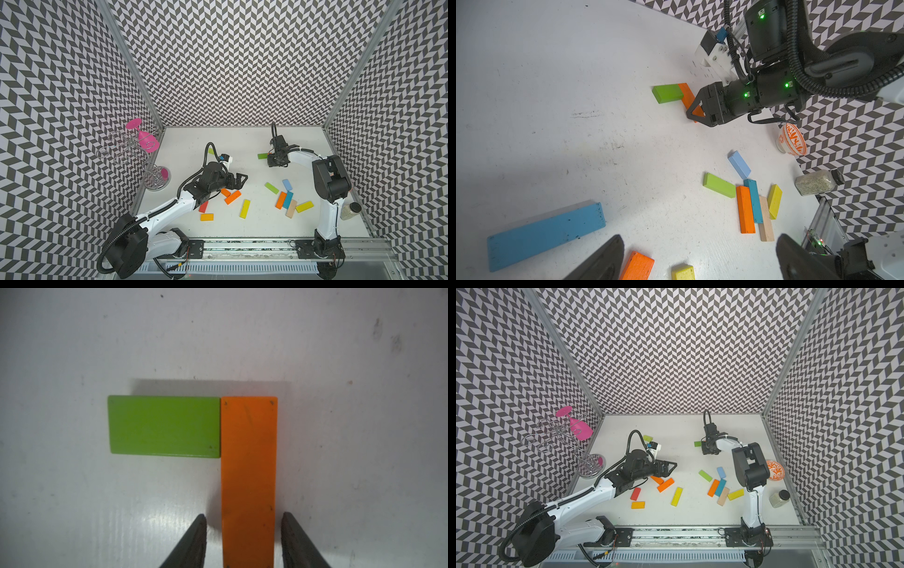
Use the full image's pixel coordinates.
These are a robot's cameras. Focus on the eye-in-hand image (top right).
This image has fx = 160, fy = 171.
For the TCP to aim directly at the green block seen at column 666, row 93, the required in-plane correction is 55 millimeters to the left and 38 millimeters up.
The orange block seen at column 686, row 95 is positioned to the gripper's left.
The gap between the jaw tips and the long blue block seen at column 544, row 234 is about 164 millimeters.
Relative to the camera, the green block seen at column 666, row 93 sits at a depth of 322 millimeters.
In the gripper's frame, the orange block seen at column 686, row 95 sits relative to its pointing line, up or down, at 30 millimeters up.
For the fingertips to be even with the orange block seen at column 686, row 95, the arm must advance 307 millimeters.
